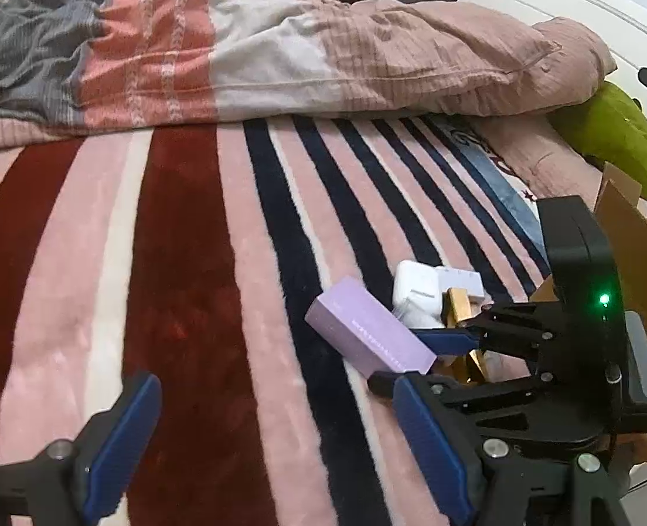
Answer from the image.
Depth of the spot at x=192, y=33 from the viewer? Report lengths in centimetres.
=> I'd estimate 34.5 centimetres.
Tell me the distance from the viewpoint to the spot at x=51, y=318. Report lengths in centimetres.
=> It's about 17.6 centimetres away.
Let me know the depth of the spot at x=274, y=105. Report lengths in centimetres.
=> That's 41.1 centimetres.
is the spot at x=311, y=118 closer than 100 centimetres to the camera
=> Yes
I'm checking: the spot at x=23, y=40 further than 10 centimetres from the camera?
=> Yes
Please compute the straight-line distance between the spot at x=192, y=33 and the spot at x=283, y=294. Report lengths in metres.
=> About 0.334 metres, straight-line.
